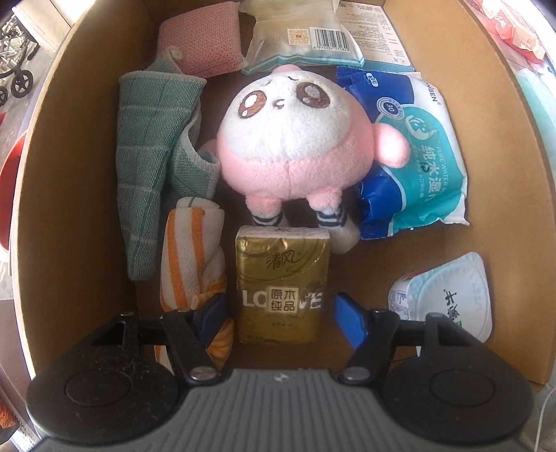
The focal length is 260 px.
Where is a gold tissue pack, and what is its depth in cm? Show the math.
Position in the image: (280, 285)
Edge pixels: (237, 284), (326, 286)
Size in pixels = √((326 − 237)² + (286 − 284)²) = 89 px
Physical size ≈ 4.7 cm
Depth = focal length × physical size / size in pixels = 260 × 4.7 / 89 = 13.7 cm
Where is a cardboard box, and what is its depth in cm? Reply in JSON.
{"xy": [80, 209], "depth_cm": 12.2}
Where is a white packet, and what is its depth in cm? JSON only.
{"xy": [302, 35], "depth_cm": 16.2}
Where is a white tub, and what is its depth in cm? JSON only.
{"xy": [448, 296], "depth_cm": 12.7}
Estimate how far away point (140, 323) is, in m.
0.086
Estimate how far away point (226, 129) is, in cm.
13.4
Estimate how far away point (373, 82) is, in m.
0.154
